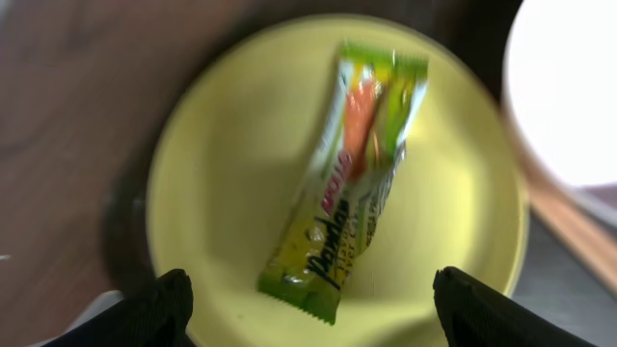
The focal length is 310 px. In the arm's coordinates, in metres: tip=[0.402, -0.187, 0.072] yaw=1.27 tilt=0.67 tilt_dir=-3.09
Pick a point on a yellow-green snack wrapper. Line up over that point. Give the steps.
Yellow-green snack wrapper: at (380, 88)
Where the gripper would land: (342, 263)
Gap right in the image ≈ 0.021 m
Gap up in the image ≈ 0.088 m
Image right, in the arm's axes = (cos(yaw), sin(yaw)) = (cos(1.27), sin(1.27)) = (0.296, 0.955)
Image up, in the arm's axes = (-sin(yaw), cos(yaw)) = (-0.955, 0.296)
Move = gap right × image right + gap up × image up = 0.021 × (0.296, 0.955) + 0.088 × (-0.955, 0.296) = (-0.078, 0.046) m
Target = tip + move = (0.402, -0.187) + (-0.078, 0.046) = (0.324, -0.141) m
Length of the move = √((-0.078)² + 0.046²) = 0.091 m
Lined up to begin with (within 0.02 m)? 0.091 ≥ 0.02, so no
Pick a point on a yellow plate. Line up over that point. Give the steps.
Yellow plate: at (243, 130)
Where the gripper would land: (342, 263)
Gap right in the image ≈ -0.060 m
Gap up in the image ≈ 0.074 m
Image right, in the arm's axes = (cos(yaw), sin(yaw)) = (cos(1.27), sin(1.27)) = (0.296, 0.955)
Image up, in the arm's axes = (-sin(yaw), cos(yaw)) = (-0.955, 0.296)
Move = gap right × image right + gap up × image up = -0.060 × (0.296, 0.955) + 0.074 × (-0.955, 0.296) = (-0.088, -0.035) m
Target = tip + move = (0.402, -0.187) + (-0.088, -0.035) = (0.314, -0.222) m
Length of the move = √((-0.088)² + (-0.035)²) = 0.095 m
Lined up to begin with (within 0.02 m)? 0.095 ≥ 0.02, so no
